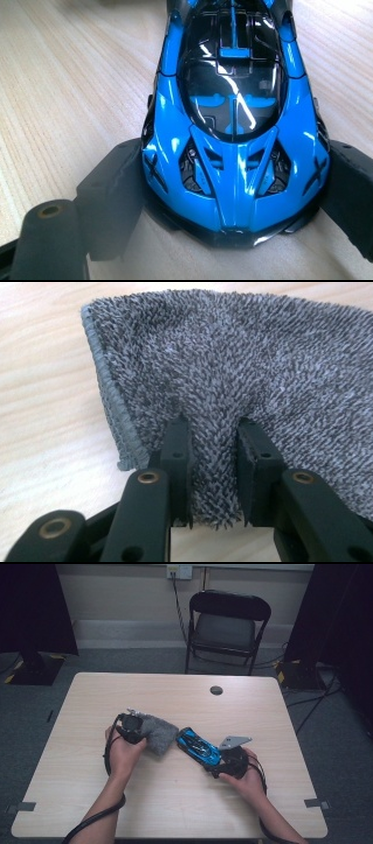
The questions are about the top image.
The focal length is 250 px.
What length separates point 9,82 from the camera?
14.6 cm

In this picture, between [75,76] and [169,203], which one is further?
[75,76]

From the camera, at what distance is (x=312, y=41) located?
146mm

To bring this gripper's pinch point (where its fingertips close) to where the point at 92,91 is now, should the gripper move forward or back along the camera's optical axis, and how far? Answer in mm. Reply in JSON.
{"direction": "forward", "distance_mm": 27}

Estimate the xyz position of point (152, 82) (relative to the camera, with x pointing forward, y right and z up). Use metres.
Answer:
(0.138, -0.018, 0.031)

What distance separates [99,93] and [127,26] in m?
0.055

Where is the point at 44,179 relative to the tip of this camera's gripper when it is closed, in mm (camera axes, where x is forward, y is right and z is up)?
(4, -80, -11)

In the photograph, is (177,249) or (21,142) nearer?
(177,249)

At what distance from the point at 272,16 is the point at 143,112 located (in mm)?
72

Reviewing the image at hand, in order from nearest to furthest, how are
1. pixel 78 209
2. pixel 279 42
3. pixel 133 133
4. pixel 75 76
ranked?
pixel 78 209
pixel 279 42
pixel 133 133
pixel 75 76

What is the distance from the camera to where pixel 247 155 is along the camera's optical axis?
7.4 centimetres

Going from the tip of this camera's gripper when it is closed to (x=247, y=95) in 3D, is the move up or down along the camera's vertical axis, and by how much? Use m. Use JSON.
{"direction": "up", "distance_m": 0.020}

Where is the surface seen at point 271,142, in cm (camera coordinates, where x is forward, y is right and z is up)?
(7.5, 2.6, -0.1)

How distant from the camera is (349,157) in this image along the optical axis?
7.1 cm

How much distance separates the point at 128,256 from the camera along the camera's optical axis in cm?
9.6

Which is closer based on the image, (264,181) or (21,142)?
(264,181)

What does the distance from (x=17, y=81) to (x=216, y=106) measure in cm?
12.3

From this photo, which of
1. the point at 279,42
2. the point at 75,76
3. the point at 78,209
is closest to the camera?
the point at 78,209

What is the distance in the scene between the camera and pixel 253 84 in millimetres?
80

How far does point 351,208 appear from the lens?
0.068 m

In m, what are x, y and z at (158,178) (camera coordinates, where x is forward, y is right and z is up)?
(0.077, -0.008, -0.011)

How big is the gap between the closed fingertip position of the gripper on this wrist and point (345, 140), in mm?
56

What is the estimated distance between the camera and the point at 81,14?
0.569 feet

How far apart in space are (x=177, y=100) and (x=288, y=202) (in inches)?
1.82

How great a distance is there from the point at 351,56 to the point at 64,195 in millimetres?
164

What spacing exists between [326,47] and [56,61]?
158 mm

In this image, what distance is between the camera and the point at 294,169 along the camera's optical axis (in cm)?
7.2
